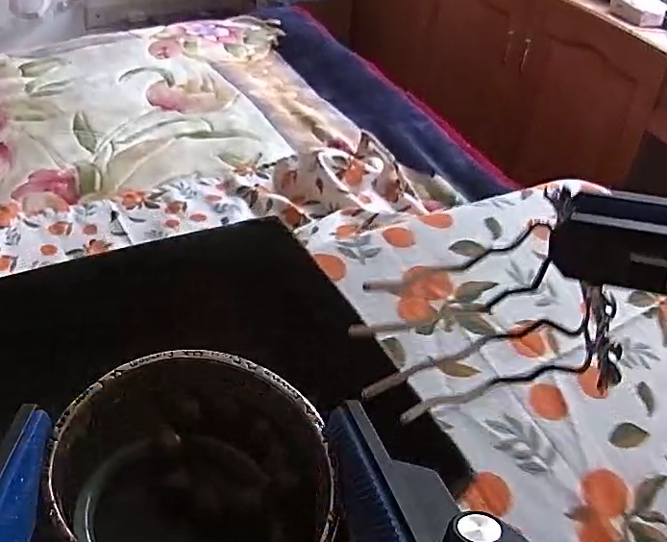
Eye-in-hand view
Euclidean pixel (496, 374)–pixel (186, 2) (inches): 79.3
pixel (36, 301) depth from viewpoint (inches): 7.3
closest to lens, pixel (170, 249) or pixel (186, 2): pixel (170, 249)
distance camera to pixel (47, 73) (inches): 39.3
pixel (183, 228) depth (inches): 28.3
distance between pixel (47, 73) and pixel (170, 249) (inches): 39.3
